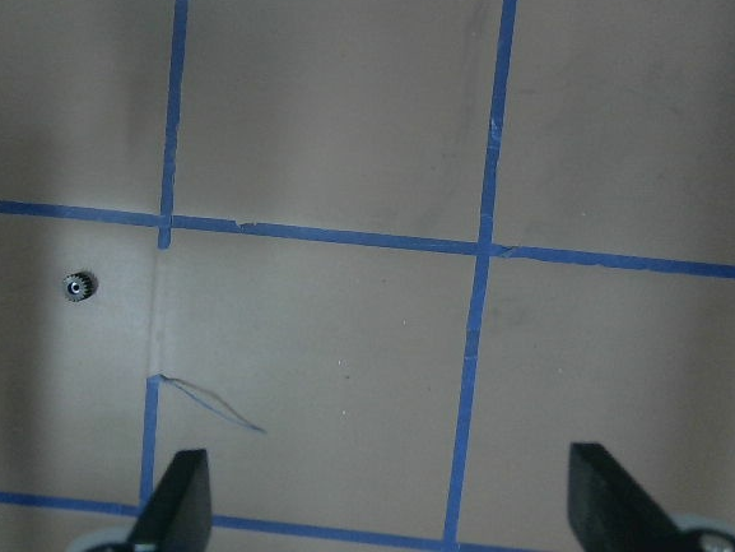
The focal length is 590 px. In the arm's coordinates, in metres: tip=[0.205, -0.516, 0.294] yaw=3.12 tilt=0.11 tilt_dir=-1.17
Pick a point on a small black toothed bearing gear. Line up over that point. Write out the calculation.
Small black toothed bearing gear: at (79, 284)
Where the gripper would land: (376, 315)
Gap right in the picture ≈ -0.230 m
Gap up in the picture ≈ 0.030 m
Picture right, in the arm's axes = (cos(yaw), sin(yaw)) = (cos(3.12), sin(3.12)) = (-1.000, 0.022)
Picture up, in the arm's axes = (-sin(yaw), cos(yaw)) = (-0.022, -1.000)
Move = gap right × picture right + gap up × picture up = -0.230 × (-1.000, 0.022) + 0.030 × (-0.022, -1.000) = (0.229, -0.035) m
Target = tip + move = (0.205, -0.516) + (0.229, -0.035) = (0.434, -0.551) m
Length of the move = √(0.229² + (-0.035)²) = 0.232 m
Lined up to begin with (within 0.02 m)? 0.232 ≥ 0.02, so no
